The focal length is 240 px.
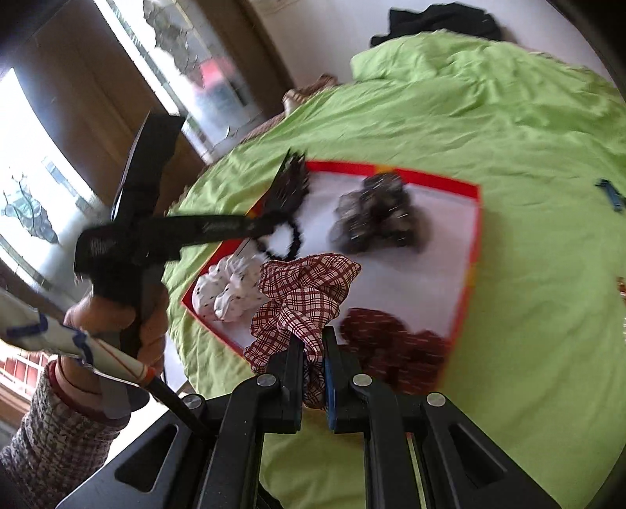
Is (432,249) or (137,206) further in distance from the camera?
(432,249)

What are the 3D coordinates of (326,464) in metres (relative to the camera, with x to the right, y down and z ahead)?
(0.013, 0.145, 0.135)

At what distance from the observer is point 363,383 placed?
0.077 metres

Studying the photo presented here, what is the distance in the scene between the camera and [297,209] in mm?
309

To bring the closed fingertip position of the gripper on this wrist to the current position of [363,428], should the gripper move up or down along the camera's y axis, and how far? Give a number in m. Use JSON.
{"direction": "down", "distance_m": 0.017}

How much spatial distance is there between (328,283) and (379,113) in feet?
1.440

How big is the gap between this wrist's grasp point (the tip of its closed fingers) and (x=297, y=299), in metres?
0.022

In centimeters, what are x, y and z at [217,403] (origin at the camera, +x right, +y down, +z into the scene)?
(-3.2, 4.7, 7.1)

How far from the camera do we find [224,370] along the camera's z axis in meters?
0.210

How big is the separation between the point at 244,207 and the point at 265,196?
5.1cm

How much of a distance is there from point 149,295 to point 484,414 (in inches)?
9.76

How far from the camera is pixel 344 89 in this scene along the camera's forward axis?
480 millimetres

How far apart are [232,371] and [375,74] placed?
2.367ft

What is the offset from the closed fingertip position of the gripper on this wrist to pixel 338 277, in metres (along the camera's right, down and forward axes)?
(0.016, -0.032, 0.009)

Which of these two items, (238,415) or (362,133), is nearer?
(238,415)

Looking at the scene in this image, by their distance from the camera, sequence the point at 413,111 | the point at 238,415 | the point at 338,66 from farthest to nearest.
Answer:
the point at 338,66 → the point at 413,111 → the point at 238,415

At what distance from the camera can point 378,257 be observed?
0.226 meters

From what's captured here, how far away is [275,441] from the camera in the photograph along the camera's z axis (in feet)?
0.503

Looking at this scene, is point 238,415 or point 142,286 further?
point 142,286

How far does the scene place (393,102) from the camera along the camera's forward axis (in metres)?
0.385

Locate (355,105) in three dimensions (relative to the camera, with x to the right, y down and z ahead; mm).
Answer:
(102, -366, 436)

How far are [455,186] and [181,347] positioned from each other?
0.380m

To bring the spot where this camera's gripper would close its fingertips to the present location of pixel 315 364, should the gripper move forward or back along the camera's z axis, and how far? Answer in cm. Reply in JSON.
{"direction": "back", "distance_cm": 2.5}

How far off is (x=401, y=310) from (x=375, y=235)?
0.225ft

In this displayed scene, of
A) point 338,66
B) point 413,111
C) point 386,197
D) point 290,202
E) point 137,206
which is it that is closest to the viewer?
point 137,206

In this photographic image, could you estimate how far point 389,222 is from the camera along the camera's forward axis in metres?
0.193

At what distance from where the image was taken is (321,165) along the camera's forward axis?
0.327m
